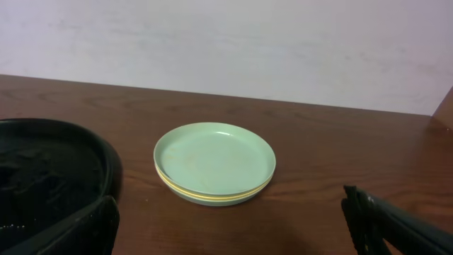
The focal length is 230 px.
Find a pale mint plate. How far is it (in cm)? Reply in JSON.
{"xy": [214, 159], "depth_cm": 37.1}
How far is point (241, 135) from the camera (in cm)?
41.8
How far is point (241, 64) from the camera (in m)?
0.568
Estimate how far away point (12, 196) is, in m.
0.283
